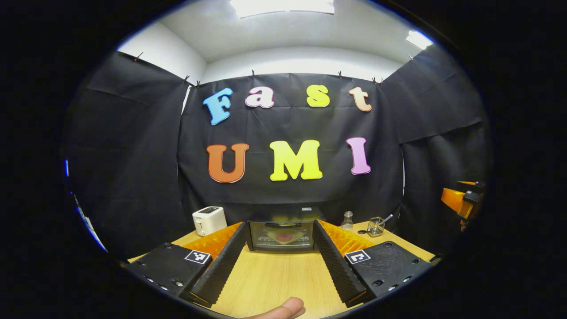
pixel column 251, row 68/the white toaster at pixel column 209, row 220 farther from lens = pixel column 251, row 68
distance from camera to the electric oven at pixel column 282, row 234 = 53.9 centimetres
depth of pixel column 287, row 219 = 55.8 centimetres
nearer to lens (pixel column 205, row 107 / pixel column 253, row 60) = pixel column 205, row 107
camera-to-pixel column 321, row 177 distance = 96.8 centimetres
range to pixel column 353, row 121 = 100.7 centimetres
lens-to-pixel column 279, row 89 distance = 104.9 centimetres
